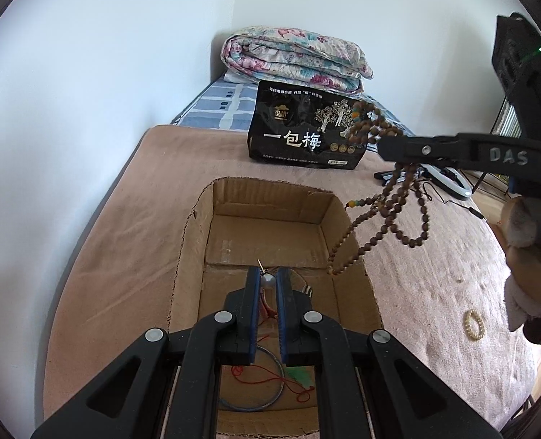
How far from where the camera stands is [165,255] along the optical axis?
243 mm

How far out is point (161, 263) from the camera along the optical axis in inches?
9.25

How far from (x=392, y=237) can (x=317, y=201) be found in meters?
0.158

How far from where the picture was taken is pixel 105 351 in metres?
0.149

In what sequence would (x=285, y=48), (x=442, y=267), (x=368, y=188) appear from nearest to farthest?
(x=442, y=267), (x=368, y=188), (x=285, y=48)

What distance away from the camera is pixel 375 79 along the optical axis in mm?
1250

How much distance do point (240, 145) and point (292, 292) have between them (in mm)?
394

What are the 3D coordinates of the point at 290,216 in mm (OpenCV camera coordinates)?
(28, -5, 306)

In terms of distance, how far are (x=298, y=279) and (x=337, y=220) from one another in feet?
0.287

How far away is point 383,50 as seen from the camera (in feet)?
3.525

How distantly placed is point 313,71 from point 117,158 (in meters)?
0.955

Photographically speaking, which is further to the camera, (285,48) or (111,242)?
(285,48)

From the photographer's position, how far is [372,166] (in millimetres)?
480

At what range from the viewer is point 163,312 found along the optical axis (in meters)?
0.197

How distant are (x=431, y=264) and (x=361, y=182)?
21.8 centimetres

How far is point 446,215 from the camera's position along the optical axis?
413 mm

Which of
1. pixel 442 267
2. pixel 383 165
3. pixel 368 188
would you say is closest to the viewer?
pixel 442 267

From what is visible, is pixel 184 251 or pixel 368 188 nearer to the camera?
pixel 184 251

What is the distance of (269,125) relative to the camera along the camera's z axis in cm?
36.0

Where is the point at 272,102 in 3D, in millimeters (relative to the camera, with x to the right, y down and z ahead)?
(4, -199, 343)

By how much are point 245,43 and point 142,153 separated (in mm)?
757

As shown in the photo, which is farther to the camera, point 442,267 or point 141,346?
point 442,267

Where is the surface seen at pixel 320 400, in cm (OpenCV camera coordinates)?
(1.6, 5.5, 5.0)
